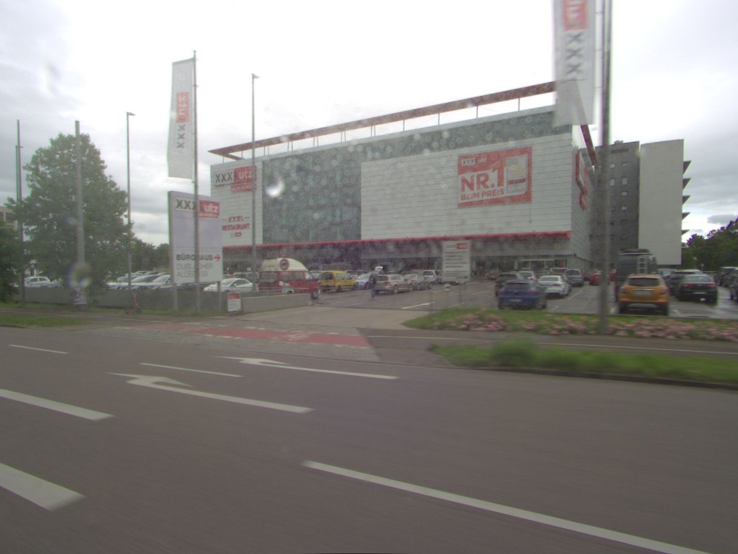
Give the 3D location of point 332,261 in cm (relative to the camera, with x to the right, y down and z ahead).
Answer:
(-631, -261, 7732)

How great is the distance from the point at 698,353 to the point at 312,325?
11.4 m

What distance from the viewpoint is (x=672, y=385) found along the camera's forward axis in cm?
733

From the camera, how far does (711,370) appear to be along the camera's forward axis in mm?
7574

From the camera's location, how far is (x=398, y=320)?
1823cm

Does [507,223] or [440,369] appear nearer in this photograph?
[440,369]

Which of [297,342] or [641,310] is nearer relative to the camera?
[297,342]

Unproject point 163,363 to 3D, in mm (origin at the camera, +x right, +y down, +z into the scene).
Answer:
(-4326, 1757, 9367)

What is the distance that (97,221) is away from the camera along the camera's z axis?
25.6 m

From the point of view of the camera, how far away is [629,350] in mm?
10077

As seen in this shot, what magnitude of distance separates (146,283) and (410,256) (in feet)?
170

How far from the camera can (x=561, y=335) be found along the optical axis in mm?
12713

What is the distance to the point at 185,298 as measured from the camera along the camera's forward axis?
30390 millimetres

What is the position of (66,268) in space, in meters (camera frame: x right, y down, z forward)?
(-17.16, -0.44, 25.13)

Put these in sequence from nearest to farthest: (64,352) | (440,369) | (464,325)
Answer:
(440,369) < (64,352) < (464,325)

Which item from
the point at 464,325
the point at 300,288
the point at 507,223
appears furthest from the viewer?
the point at 507,223

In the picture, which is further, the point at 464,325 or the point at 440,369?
the point at 464,325

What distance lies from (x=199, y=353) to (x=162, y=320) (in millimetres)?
8727

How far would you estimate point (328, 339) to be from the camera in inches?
520

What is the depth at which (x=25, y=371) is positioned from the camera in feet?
27.0

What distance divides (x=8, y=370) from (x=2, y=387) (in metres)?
1.81

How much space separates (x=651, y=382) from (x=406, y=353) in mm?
4919

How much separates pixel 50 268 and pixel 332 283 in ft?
64.0
